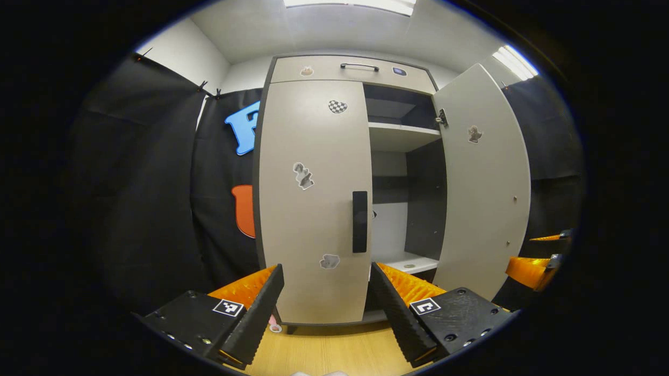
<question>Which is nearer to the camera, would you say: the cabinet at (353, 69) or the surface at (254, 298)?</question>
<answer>The surface at (254, 298).</answer>
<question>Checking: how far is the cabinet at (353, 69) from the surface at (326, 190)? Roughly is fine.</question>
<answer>Around 16 in.</answer>
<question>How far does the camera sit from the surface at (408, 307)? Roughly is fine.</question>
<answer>Around 3 in.</answer>
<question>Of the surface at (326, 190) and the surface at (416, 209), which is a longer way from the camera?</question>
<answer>The surface at (416, 209).</answer>
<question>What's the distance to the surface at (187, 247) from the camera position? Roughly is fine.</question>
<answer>Around 23 in.</answer>
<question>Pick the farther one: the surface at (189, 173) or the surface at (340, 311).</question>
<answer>The surface at (189, 173).</answer>
